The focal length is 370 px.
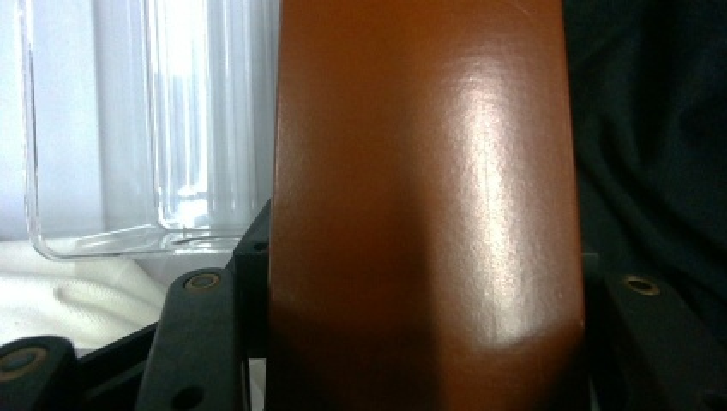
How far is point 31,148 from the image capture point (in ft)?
0.65

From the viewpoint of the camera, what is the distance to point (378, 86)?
2.76 inches

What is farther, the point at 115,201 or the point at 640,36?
the point at 640,36

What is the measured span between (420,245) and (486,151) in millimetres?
21

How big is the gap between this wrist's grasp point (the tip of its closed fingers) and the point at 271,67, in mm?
130

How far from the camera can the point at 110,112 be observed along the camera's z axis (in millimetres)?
197

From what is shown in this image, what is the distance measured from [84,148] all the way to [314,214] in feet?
0.63

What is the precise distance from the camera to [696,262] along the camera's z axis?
10.17 inches

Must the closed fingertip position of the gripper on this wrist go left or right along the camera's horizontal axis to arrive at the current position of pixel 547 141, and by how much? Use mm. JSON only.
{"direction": "right", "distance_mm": 25}

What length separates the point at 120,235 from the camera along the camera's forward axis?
0.20 meters

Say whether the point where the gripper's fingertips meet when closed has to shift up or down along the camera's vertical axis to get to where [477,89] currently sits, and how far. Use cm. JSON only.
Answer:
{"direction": "up", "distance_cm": 2.4}

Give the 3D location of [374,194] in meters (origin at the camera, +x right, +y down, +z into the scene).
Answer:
(0.002, -0.002, 0.069)

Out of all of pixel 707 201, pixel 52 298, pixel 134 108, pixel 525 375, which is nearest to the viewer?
pixel 525 375

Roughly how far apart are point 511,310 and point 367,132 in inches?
1.65

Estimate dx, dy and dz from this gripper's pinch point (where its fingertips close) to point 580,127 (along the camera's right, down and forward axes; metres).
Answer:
(0.146, -0.058, 0.155)

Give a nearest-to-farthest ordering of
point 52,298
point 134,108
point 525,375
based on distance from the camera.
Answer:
point 525,375 → point 52,298 → point 134,108

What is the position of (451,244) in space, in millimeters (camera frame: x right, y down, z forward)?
(16, 7, 68)

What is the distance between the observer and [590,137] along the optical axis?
0.26 metres

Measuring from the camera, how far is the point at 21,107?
7.72 inches

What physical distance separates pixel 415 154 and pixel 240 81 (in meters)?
0.16

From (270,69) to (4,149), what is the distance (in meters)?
0.15

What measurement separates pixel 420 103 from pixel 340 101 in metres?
0.01

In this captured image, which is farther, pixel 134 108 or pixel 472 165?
pixel 134 108

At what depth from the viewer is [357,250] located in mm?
69

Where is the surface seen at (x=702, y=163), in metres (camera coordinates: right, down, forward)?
(0.222, -0.028, 0.243)

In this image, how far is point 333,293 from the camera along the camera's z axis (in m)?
0.07

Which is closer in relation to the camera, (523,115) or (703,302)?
(523,115)
